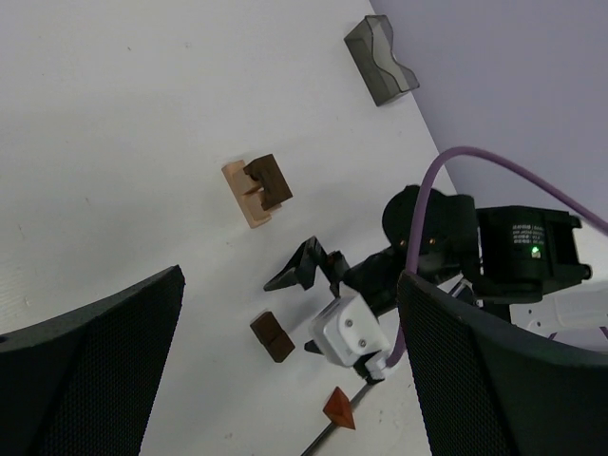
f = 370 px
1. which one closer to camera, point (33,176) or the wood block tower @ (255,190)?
point (33,176)
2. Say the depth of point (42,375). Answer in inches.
2.8 in
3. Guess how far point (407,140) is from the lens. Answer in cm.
79.1 cm
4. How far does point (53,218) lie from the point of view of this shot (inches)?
14.3 in
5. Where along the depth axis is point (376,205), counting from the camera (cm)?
67.5 cm
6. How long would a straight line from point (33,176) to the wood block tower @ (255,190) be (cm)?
23.3 cm
